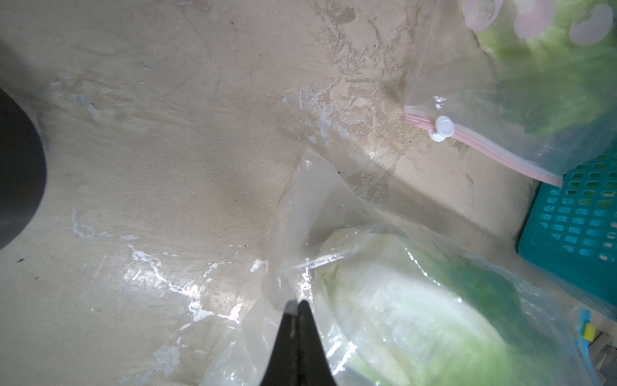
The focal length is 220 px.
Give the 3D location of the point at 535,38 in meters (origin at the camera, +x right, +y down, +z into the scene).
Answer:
(0.185, -0.108, 0.167)

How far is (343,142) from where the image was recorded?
0.567 feet

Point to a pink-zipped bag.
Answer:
[481, 140]

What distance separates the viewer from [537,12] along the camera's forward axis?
159mm

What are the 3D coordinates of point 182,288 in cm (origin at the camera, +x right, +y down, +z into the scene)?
(-7.7, 6.3, 14.3)

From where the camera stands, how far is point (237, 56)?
139mm

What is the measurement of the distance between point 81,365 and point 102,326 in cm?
2.4

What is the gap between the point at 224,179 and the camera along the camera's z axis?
0.474 ft

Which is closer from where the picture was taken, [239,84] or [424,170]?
[239,84]

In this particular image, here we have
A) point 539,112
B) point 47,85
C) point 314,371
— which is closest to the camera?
point 314,371

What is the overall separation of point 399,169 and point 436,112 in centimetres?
5.3

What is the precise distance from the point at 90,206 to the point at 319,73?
0.540 feet

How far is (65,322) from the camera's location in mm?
124

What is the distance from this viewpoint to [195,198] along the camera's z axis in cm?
14.0

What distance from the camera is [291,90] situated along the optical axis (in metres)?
0.154

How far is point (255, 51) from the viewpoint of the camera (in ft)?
0.468

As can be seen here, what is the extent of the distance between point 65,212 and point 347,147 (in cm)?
18.2

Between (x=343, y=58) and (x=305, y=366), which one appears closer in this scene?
(x=305, y=366)
